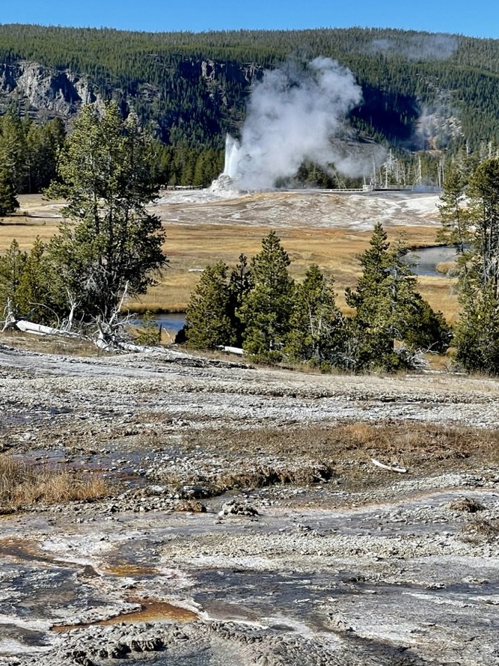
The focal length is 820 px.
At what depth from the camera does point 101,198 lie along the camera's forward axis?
39389 millimetres

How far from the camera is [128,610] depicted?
9.23m

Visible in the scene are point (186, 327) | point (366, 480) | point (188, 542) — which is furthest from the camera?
point (186, 327)

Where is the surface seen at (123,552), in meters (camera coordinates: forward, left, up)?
(11.73, 1.81, -3.15)

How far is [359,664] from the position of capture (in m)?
7.67

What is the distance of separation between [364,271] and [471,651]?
134 feet

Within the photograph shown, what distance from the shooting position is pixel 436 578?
1060cm

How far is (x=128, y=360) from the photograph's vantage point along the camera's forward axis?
104ft

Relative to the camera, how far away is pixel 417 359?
137 ft

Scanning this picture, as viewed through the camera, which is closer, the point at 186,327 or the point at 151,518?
the point at 151,518

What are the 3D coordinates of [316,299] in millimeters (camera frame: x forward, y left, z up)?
(41484, -3409, 1685)

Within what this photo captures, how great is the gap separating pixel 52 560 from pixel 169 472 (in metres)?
5.67

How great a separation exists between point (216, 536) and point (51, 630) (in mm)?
4316

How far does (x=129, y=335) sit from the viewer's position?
41.8 meters

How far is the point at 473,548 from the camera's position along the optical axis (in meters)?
12.0

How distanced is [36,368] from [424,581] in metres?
20.5

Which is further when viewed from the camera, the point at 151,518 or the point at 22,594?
the point at 151,518

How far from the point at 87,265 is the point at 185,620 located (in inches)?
1260

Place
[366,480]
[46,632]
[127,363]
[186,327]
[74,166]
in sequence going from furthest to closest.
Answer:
[186,327] > [74,166] > [127,363] > [366,480] > [46,632]

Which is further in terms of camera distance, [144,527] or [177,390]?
[177,390]

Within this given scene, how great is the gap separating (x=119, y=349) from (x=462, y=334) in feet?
55.2

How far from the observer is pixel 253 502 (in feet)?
49.0

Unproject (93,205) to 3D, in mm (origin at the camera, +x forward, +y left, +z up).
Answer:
(38729, 7385, 6024)
